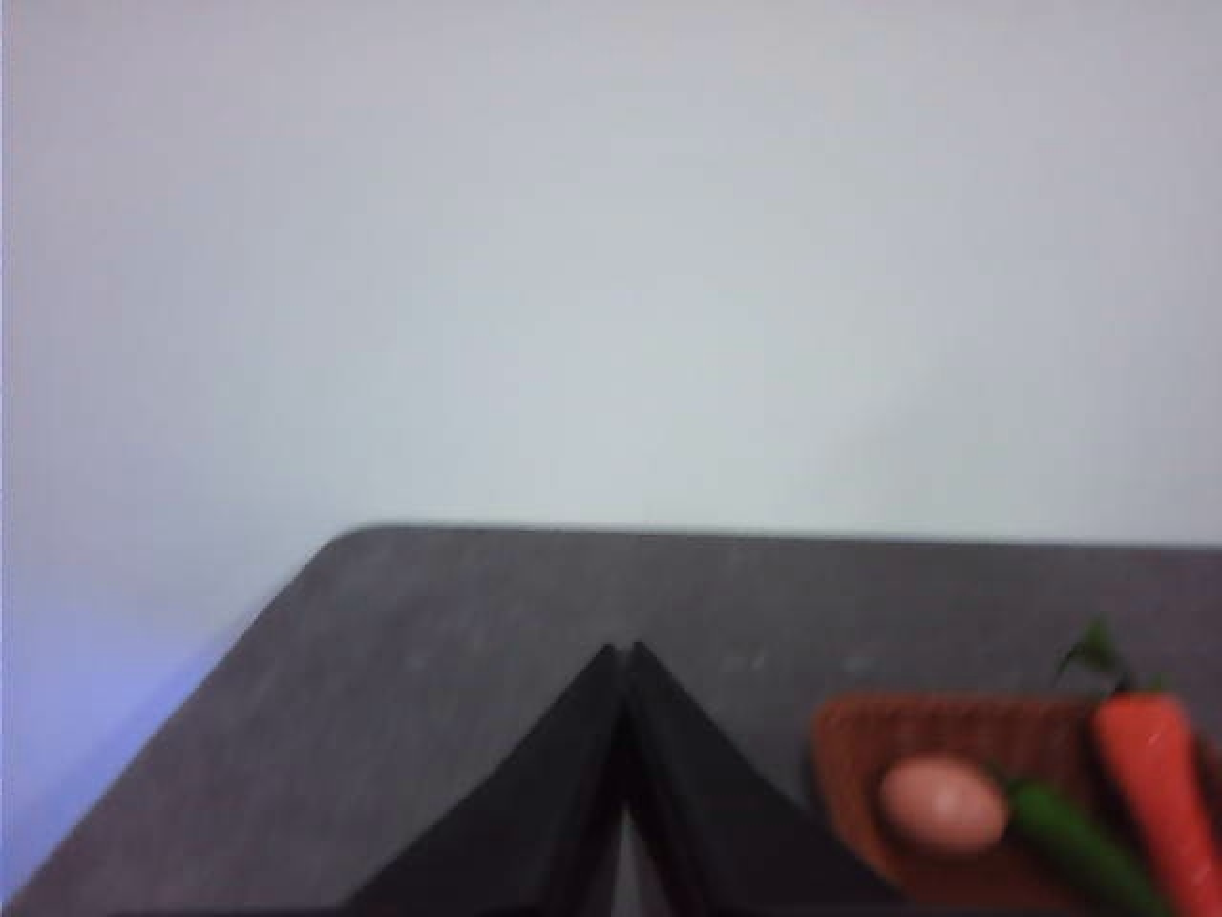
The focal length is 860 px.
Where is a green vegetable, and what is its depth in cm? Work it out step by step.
Location: (1062, 831)
Endpoints: (1063, 876), (1104, 830)
Apparent size = √((1104 − 1063)² + (876 − 830)²) = 62 px
Actual size ≈ 2.8 cm
Distance = focal length × actual size / apparent size = 860 × 2.8 / 62 = 38.8 cm
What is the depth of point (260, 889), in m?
0.429
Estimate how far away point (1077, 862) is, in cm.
39.3
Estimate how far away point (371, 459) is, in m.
0.772
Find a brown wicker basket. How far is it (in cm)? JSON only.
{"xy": [1037, 736], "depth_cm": 46.3}
